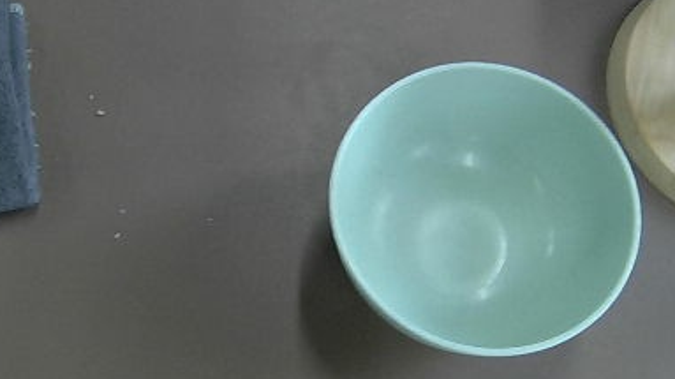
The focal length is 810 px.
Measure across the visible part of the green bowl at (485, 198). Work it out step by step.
True size: about 13.3 cm
Opposite edges: (330, 209), (638, 209)
Size in the image = 638 - 330 = 308 px
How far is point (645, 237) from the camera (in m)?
0.41
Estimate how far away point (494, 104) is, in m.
0.38
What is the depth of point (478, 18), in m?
0.44
